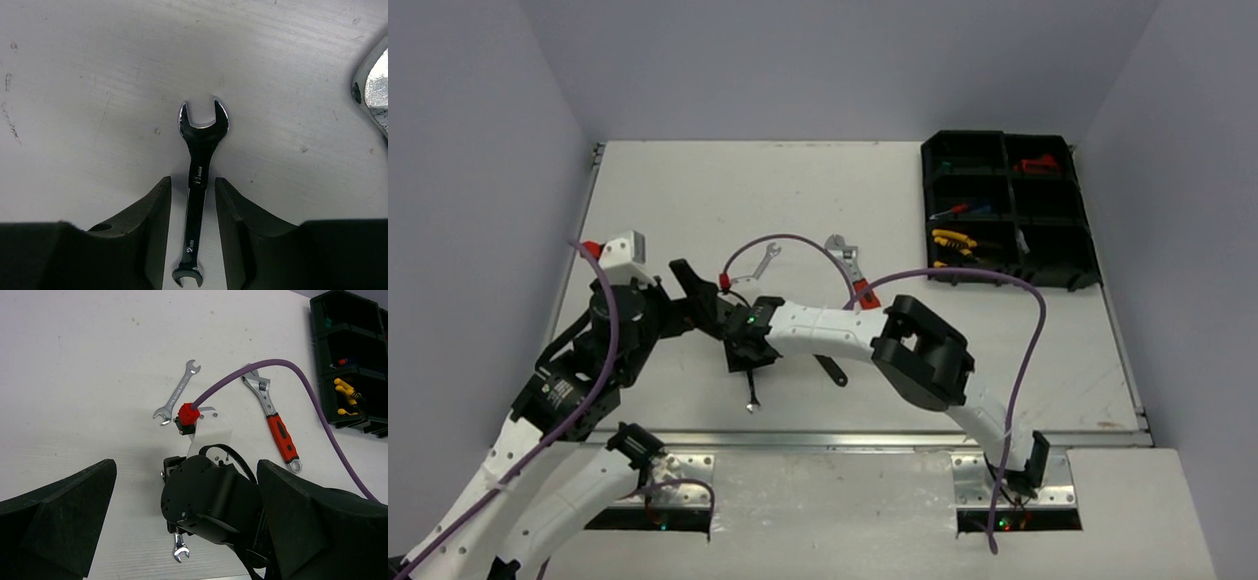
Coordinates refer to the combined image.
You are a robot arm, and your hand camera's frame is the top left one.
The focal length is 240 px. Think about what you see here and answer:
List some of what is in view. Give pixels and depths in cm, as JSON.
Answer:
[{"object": "small silver open-ended wrench", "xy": [198, 158], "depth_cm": 14.1}]

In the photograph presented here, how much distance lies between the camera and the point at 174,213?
0.531ft

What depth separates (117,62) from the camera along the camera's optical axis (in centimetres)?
12.7

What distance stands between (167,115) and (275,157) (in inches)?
2.63

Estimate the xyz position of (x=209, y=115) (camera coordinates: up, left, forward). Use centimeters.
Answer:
(1.7, -0.7, 13.3)

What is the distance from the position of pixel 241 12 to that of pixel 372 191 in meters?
0.125

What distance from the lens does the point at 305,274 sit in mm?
39

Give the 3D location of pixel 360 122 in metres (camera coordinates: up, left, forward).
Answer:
(0.013, -0.086, 0.125)

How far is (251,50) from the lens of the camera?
0.117 m

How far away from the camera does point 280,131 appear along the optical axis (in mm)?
132

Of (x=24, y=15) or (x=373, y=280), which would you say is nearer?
(x=373, y=280)

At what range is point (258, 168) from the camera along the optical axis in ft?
0.465

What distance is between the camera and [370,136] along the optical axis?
0.127 m

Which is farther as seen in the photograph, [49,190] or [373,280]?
[49,190]

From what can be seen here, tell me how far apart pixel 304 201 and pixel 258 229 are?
9.2 cm

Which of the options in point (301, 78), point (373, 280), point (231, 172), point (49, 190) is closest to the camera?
point (373, 280)

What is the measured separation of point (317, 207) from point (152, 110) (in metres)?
0.117

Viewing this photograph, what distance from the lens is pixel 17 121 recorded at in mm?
148
